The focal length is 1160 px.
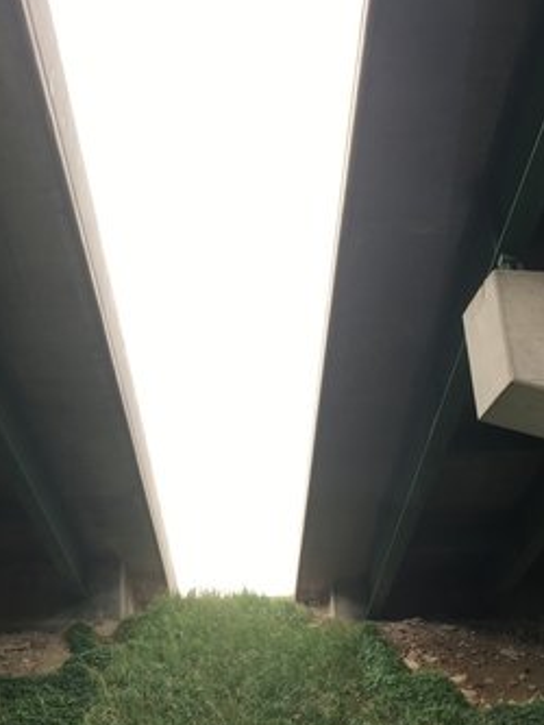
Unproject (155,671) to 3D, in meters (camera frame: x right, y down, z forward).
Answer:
(-1.52, 4.01, 15.11)

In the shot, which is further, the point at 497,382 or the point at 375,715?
the point at 375,715

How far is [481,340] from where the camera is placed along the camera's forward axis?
28.7ft

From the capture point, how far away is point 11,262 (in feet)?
31.5

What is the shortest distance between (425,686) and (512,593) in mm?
3989

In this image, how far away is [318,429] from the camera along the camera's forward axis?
13.1 m

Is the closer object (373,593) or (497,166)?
(497,166)

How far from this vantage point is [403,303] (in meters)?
10.5

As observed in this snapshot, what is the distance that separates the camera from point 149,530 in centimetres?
1687

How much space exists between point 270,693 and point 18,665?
358 centimetres

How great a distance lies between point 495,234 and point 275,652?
8862 millimetres

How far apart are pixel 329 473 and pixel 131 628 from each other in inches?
180

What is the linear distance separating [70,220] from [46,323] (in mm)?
1858

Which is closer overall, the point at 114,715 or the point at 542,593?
the point at 114,715

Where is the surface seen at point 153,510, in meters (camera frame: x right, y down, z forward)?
(-1.73, 2.15, 16.86)

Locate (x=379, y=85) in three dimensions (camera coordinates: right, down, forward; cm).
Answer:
(71, -184, 770)

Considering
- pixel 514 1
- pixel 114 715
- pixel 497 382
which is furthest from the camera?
pixel 114 715

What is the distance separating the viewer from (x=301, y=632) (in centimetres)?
1700

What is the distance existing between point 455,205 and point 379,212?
583 millimetres

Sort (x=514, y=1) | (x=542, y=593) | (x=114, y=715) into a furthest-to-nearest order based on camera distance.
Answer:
1. (x=542, y=593)
2. (x=114, y=715)
3. (x=514, y=1)

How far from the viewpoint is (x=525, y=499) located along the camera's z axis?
49.9 feet

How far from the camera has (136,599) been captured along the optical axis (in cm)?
1930

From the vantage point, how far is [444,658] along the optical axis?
15.8m
